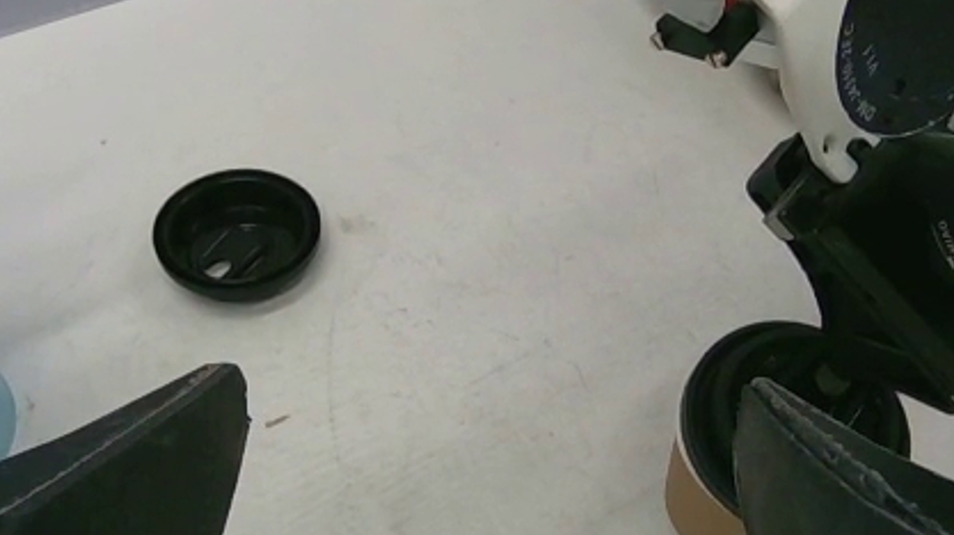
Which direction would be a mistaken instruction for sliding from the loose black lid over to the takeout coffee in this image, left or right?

left

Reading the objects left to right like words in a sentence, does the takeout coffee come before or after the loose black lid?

after

